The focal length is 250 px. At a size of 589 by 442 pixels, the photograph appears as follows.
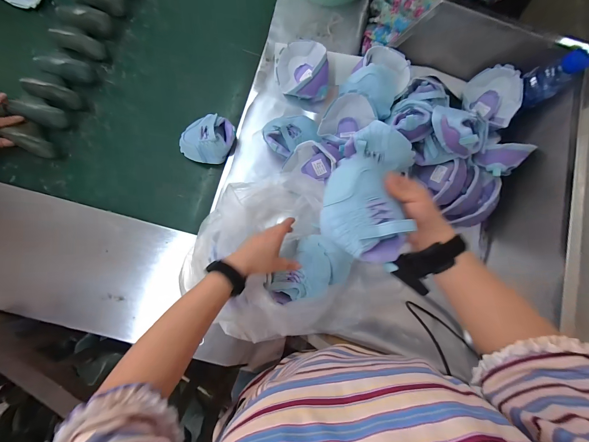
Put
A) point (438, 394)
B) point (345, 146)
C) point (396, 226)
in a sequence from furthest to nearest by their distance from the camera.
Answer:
point (345, 146) > point (396, 226) > point (438, 394)

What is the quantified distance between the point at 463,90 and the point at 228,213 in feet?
2.093

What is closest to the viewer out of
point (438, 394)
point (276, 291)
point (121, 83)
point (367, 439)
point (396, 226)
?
point (367, 439)

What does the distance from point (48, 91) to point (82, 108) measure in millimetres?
62

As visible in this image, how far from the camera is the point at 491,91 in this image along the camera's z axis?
23.27 inches

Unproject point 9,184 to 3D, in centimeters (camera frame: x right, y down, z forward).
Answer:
(-64.2, -8.2, 56.7)

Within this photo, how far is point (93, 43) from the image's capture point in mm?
607

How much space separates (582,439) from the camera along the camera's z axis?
0.178 m

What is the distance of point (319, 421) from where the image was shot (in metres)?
0.195

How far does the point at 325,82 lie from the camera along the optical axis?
0.601 m

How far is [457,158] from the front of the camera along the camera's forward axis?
52.9 cm

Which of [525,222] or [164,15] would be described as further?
[164,15]

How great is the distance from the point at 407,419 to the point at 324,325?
298mm

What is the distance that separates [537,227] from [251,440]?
61.4 centimetres

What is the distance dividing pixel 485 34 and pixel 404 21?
7.36 inches

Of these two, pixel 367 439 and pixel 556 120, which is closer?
pixel 367 439

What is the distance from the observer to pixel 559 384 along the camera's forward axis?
0.240 m

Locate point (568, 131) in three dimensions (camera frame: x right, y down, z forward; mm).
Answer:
(527, -172, 483)

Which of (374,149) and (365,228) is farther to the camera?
(374,149)

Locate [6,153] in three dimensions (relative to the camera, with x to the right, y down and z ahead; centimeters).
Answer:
(-65.4, -15.3, 57.1)

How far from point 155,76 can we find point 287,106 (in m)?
0.333

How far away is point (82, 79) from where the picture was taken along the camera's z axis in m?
0.608

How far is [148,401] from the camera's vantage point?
249 mm
